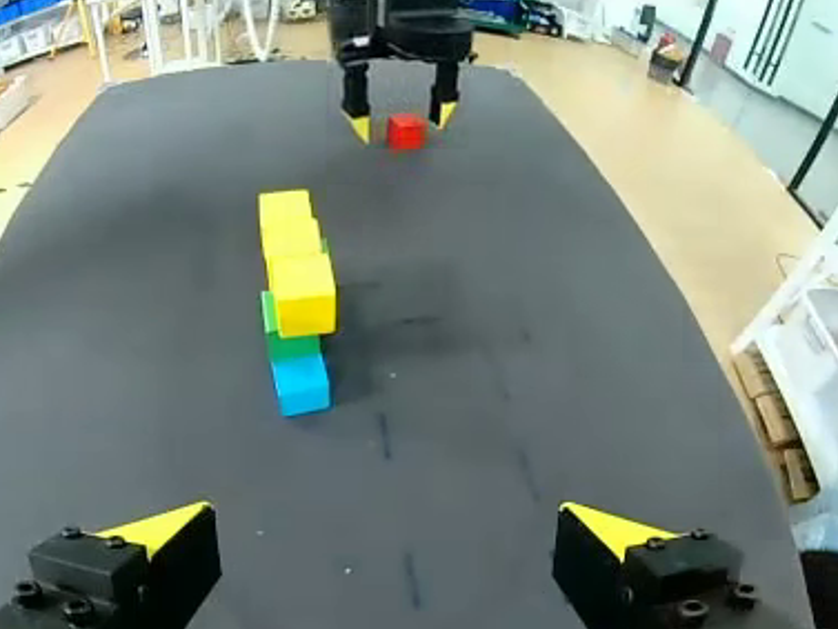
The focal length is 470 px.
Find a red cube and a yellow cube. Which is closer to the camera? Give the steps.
Red cube: pixel (405, 127), depth ≈ 46.2 cm
Yellow cube: pixel (303, 278), depth ≈ 23.0 cm
Compare the depths: 23.0 < 46.2
Closer to the camera: yellow cube
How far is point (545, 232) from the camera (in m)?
0.414
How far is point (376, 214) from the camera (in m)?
0.405
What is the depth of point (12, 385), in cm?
26.4
